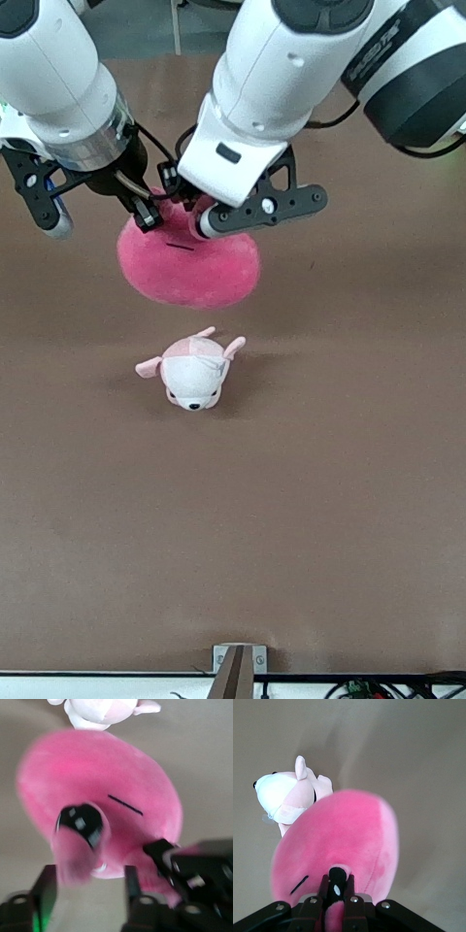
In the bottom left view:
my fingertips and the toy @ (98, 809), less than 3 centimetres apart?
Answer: no
